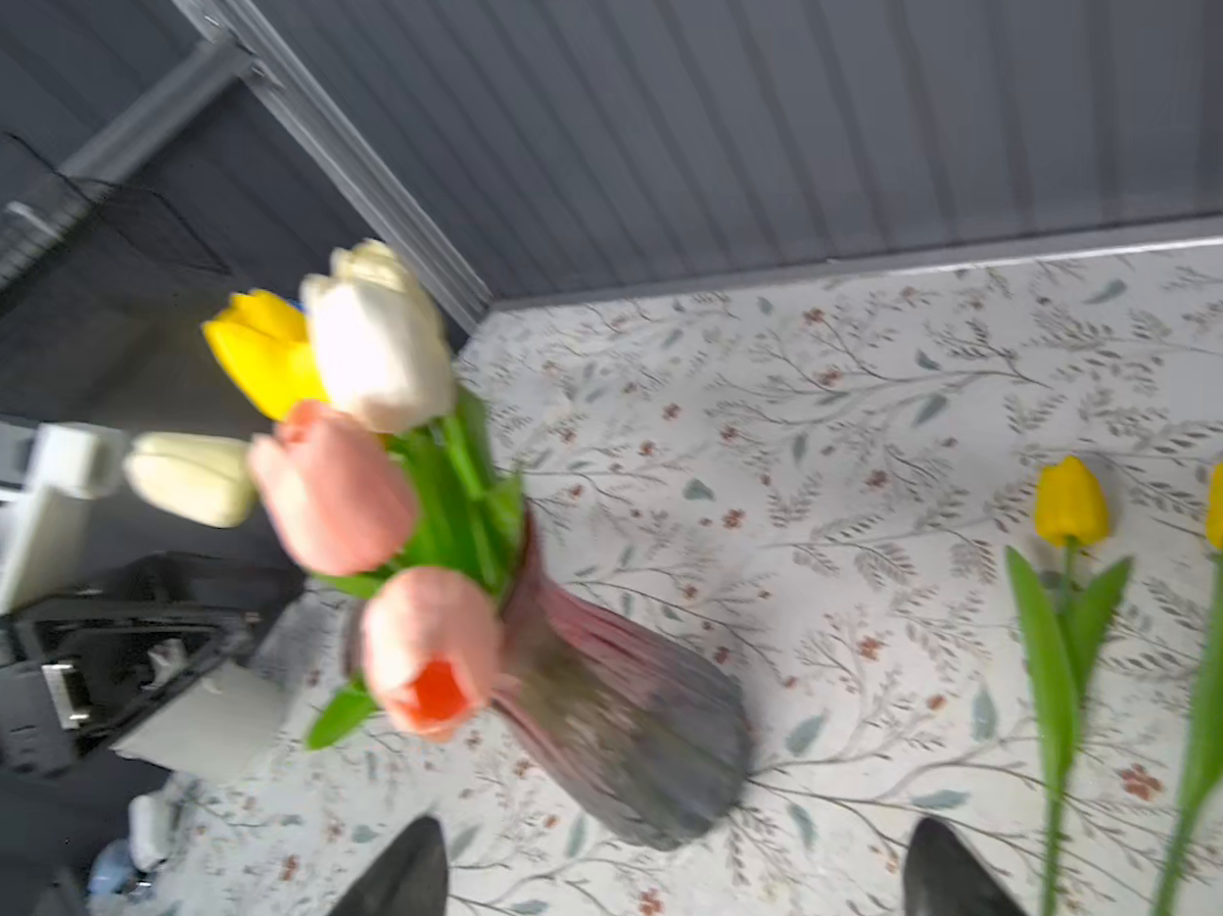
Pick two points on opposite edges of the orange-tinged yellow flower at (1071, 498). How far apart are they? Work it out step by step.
Physical size ≈ 4.2 cm
Edge pixels: (1069, 455), (1073, 541)
Size in the image = √((1073 − 1069)² + (541 − 455)²) = 86 px
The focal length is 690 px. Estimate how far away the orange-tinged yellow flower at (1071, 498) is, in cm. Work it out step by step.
Depth = focal length × physical size ÷ size in the image = 690 × 4.2 ÷ 86 = 33.7 cm
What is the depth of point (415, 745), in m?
0.54
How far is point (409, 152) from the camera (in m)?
0.79
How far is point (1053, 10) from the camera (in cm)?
40.7
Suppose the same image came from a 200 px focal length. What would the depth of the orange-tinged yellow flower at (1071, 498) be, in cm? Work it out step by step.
Depth = focal length × physical size ÷ size in the image = 200 × 4.2 ÷ 86 = 9.8 cm
